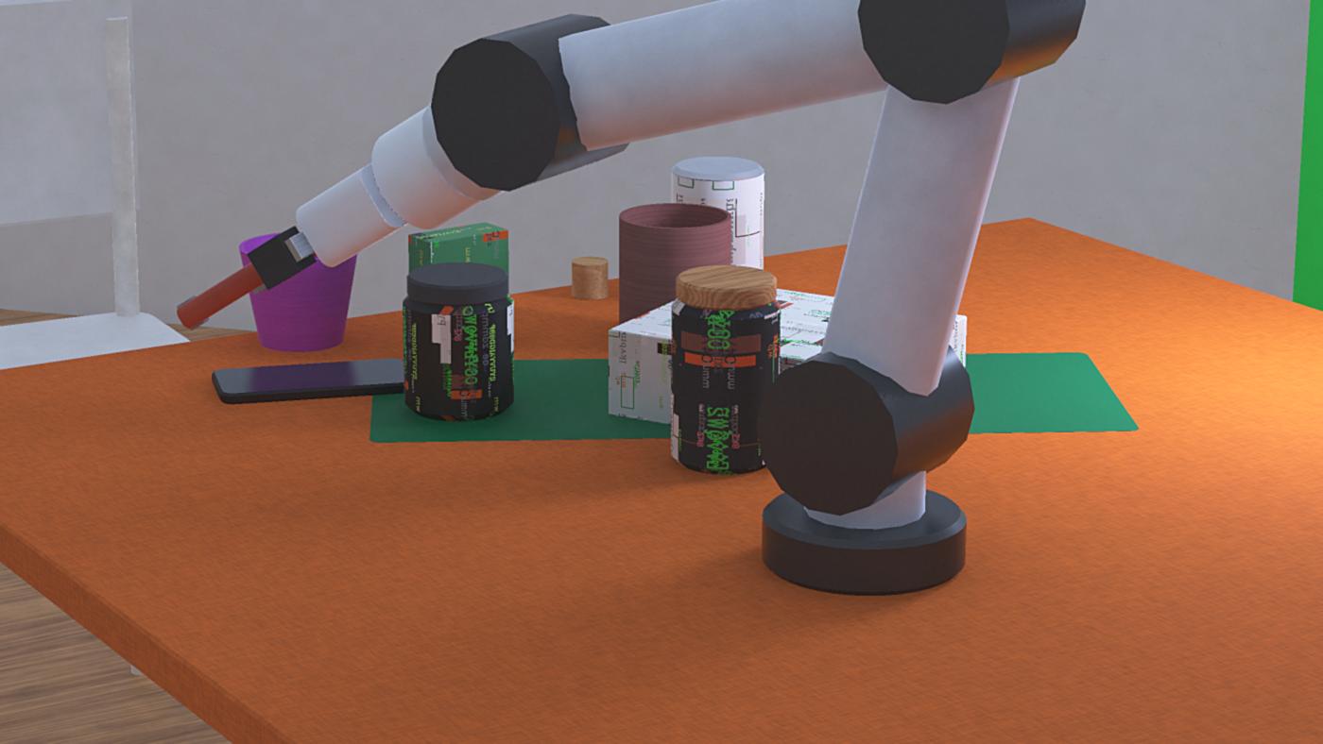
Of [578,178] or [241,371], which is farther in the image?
[578,178]

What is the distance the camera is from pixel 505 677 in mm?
1859

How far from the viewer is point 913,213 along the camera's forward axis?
1.933 m

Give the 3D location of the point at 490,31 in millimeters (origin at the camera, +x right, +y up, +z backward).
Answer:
(-278, 554, -5378)

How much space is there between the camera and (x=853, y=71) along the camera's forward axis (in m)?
1.934

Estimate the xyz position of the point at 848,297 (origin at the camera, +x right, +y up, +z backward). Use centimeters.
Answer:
(11.1, 4.4, -197.2)

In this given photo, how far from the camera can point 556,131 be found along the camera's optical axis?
2022 mm

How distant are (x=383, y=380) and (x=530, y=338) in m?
0.178

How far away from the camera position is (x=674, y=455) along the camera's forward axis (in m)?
2.235

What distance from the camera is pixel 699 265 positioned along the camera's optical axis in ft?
8.166

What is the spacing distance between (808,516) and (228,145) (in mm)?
3670

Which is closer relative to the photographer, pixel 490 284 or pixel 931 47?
pixel 931 47

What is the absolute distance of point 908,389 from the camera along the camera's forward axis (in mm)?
1978

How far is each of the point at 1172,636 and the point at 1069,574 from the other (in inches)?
4.65

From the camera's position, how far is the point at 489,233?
248.8 centimetres

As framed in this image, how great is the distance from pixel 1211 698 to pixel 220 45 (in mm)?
3905

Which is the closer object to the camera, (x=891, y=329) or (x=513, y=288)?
(x=891, y=329)
